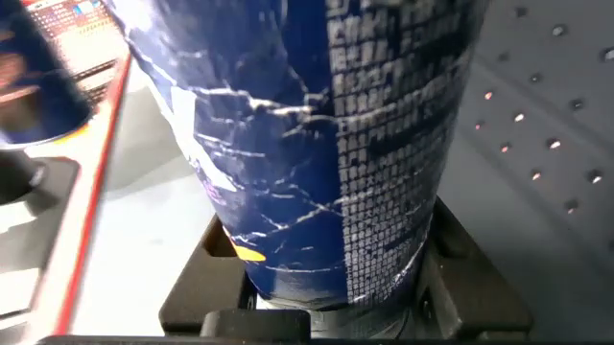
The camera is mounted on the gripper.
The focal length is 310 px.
Is the spot at (540,238) nearer to the camera than the spot at (155,213), or the other way round? Answer in a sentence.
That would be the spot at (540,238).
Tell me how far into the scene the spot at (550,215) sits, measured from the camera. Tell me briefly.
Approximately 0.177 m.
Along the viewing direction, how far away is the spot at (519,124)? Answer in a sentence.
It's about 0.189 m away.
does the spot at (602,207) sit closer to the lens than the spot at (176,205) does
Yep
From where this photo was taken, how far away is the spot at (552,240)? Answer in a sentence.
I'd say 0.175 m.
What is the true 3D distance from the spot at (550,215) to the spot at (176,205)? Tell me briefly.
Close to 0.245 m.
